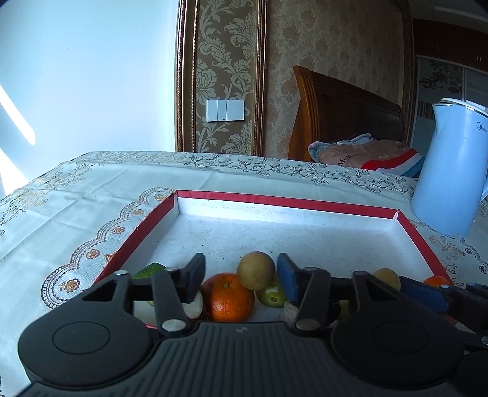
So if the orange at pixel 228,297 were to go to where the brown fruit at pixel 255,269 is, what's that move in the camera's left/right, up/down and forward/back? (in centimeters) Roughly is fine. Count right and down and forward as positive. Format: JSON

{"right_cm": 2, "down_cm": -2, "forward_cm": 0}

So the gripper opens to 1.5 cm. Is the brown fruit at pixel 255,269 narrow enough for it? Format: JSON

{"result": false}

